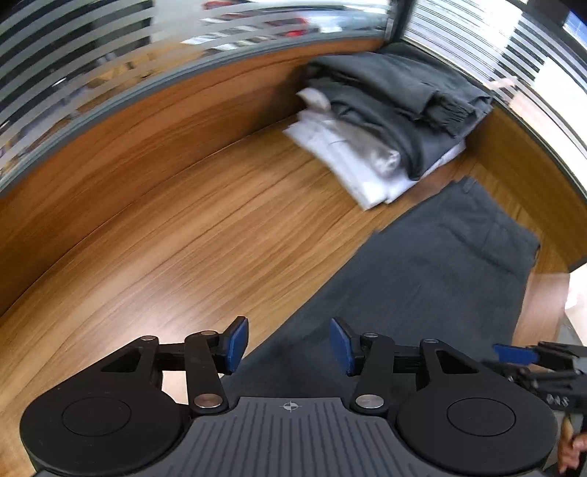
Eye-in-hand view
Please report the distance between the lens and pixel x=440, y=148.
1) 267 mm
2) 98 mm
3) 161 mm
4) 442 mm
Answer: 1
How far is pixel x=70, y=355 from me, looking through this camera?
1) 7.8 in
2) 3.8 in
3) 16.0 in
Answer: 1
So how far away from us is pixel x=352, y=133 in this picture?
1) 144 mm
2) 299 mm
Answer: 2
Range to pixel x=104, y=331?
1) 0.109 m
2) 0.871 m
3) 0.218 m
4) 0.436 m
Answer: 3
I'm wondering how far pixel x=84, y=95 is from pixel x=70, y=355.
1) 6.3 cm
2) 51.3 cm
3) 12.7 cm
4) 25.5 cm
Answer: 4
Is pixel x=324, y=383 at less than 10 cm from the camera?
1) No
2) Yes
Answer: 1
